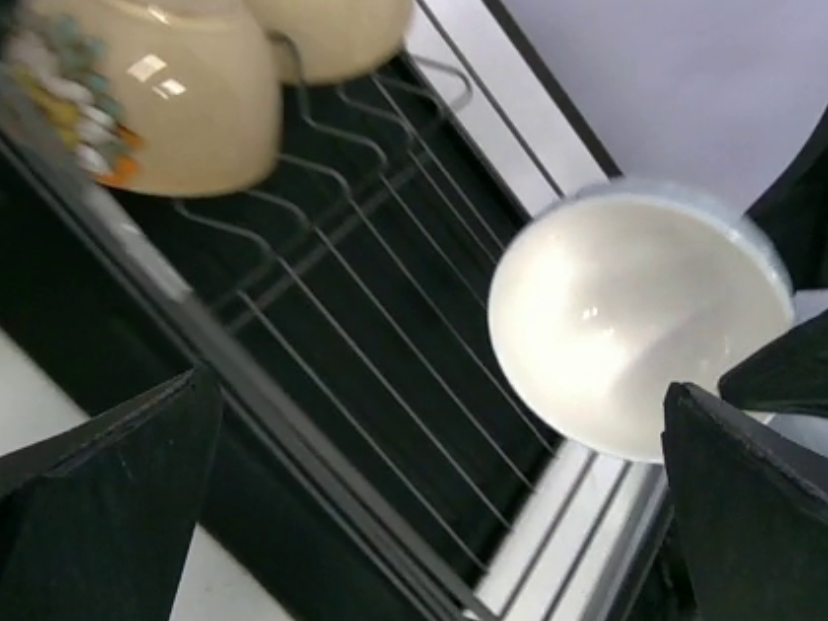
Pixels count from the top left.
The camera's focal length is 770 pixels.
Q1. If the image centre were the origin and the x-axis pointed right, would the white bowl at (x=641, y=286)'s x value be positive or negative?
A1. positive

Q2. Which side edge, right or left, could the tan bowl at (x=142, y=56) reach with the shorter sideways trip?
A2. left

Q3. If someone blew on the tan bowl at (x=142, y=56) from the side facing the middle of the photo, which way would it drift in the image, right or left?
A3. left

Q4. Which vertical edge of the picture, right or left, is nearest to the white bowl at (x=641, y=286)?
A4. right

